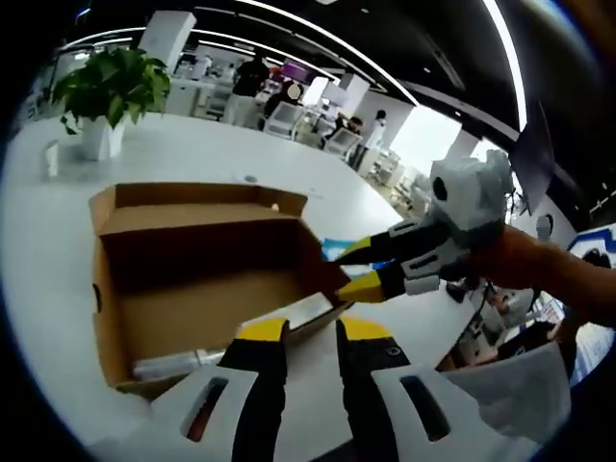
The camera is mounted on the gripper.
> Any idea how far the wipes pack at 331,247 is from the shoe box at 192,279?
Around 0.256 m
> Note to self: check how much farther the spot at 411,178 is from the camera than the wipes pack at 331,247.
Around 3.851 m
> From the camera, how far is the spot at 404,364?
Around 0.060 m
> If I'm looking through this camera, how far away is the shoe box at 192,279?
Around 0.243 m
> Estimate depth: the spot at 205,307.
Around 0.223 m
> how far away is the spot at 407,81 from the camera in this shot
Around 3.578 m
